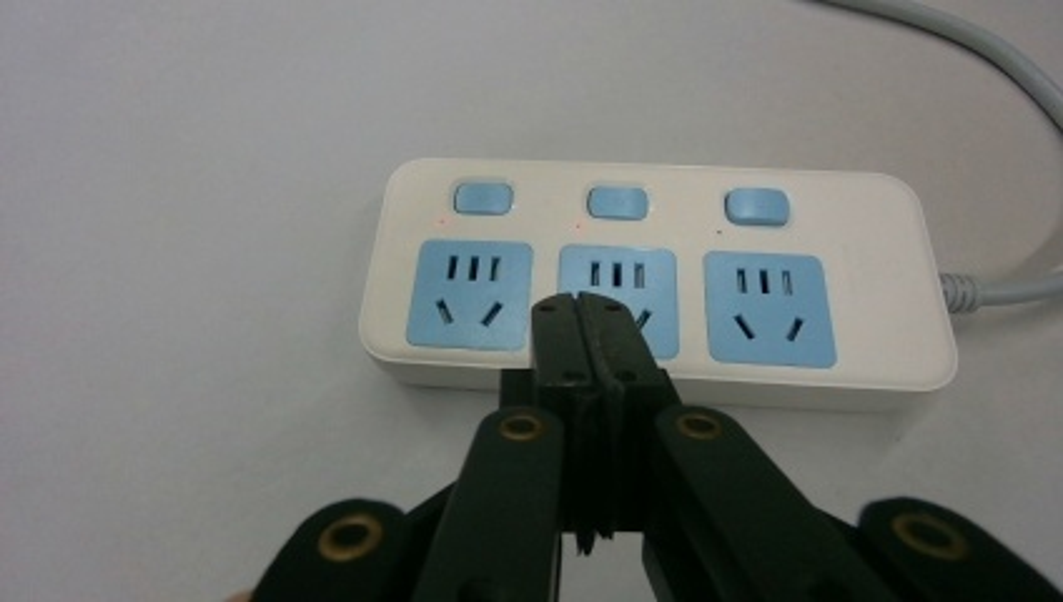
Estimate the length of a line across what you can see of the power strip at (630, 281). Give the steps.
Real span ≈ 16.5 cm
Endpoints: (369, 271), (940, 295)
Apparent span = sqrt((940 - 369)^2 + (295 - 271)^2) = 572 px
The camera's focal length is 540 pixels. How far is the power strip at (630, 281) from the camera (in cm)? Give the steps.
Depth = focal length * real span / apparent span = 540 * 16.5 / 572 = 15.6 cm
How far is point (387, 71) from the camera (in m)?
0.23
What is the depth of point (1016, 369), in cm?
17.1
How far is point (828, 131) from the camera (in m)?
0.21
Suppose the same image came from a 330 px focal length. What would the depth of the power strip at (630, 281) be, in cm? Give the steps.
Depth = focal length * real span / apparent span = 330 * 16.5 / 572 = 9.5 cm
